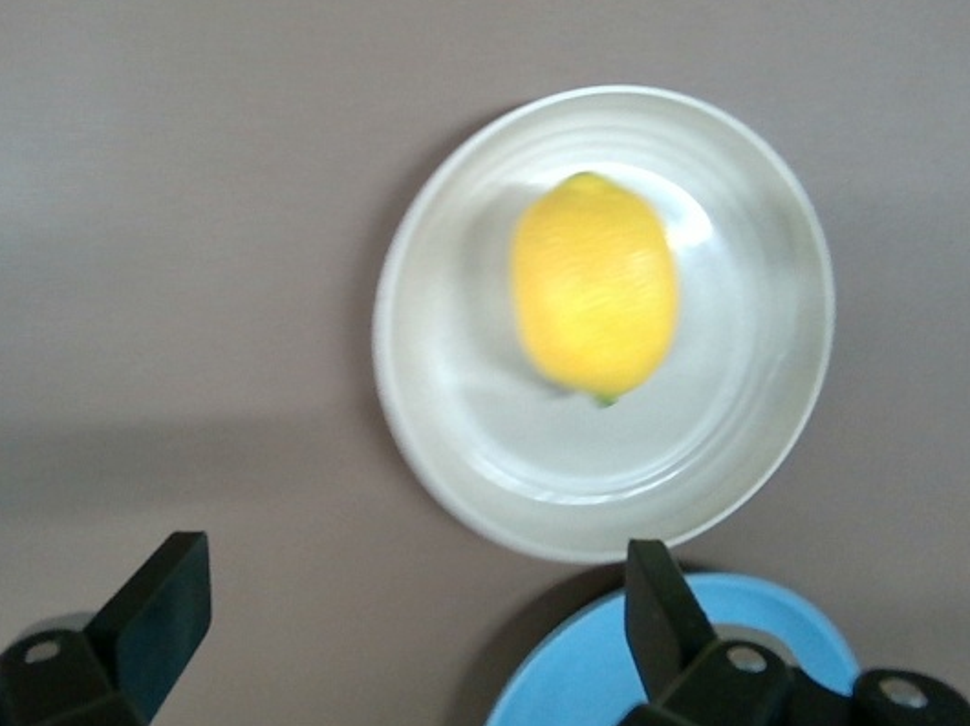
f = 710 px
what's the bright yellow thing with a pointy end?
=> it looks like a lemon.
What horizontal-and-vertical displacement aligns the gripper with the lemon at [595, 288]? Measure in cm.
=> 5.6 cm right, then 6.1 cm up.
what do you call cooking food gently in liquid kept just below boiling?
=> simmering
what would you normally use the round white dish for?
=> it's normally used for holding or serving food.
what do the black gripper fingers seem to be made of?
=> they seem to be made of hard plastic with metal screws.
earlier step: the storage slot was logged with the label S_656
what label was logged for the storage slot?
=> S_656
